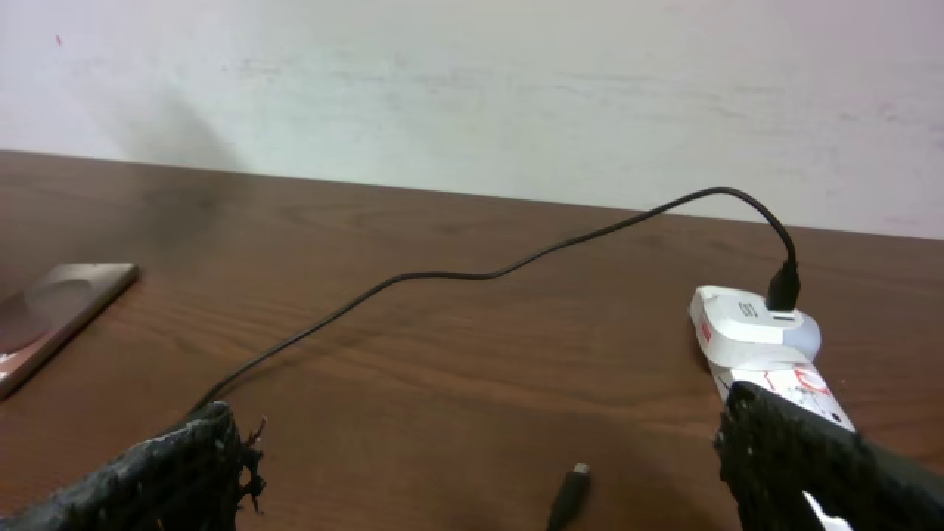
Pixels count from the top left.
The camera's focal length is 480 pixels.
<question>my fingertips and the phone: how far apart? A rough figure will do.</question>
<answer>~44 cm</answer>
